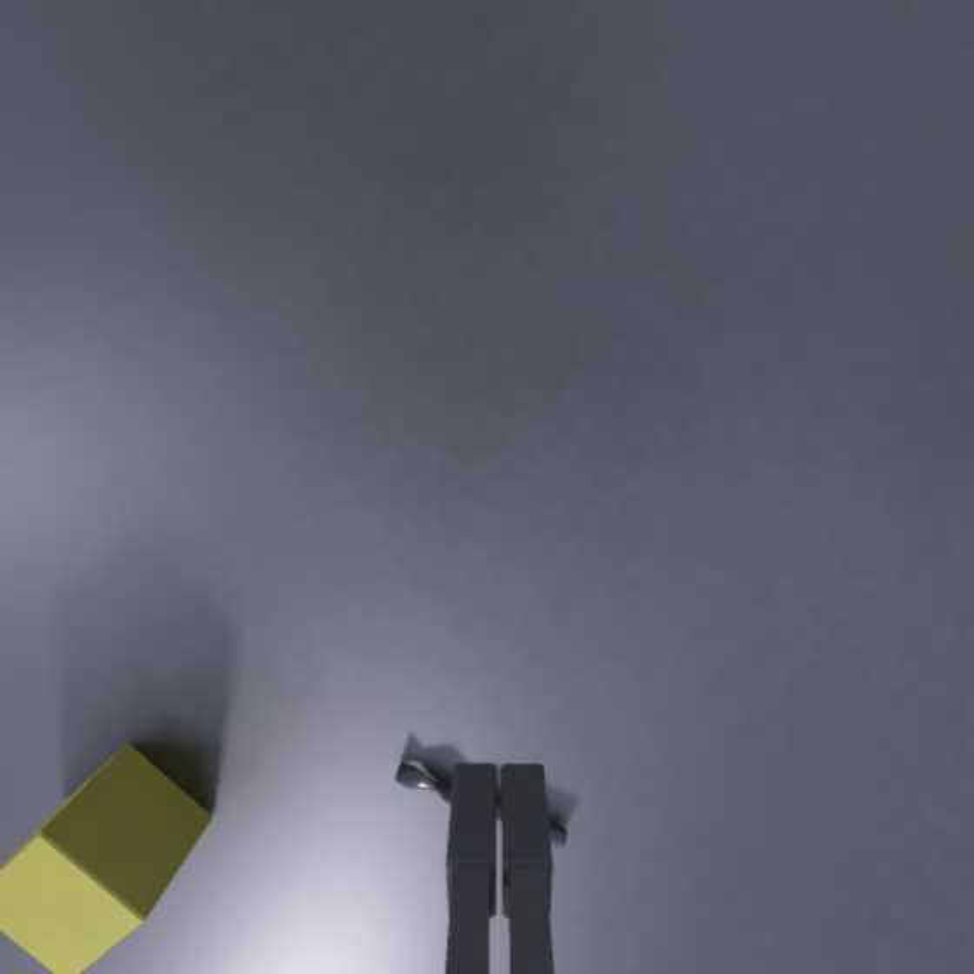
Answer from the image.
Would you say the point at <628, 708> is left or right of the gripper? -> right
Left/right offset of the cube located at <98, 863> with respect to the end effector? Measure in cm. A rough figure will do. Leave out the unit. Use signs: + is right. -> -13
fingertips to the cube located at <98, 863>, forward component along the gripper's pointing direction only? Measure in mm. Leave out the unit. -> 35
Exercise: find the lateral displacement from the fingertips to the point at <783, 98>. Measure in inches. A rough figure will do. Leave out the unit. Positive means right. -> 3
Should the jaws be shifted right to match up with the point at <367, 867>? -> No.
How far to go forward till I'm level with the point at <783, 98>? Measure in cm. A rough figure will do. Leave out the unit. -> 9
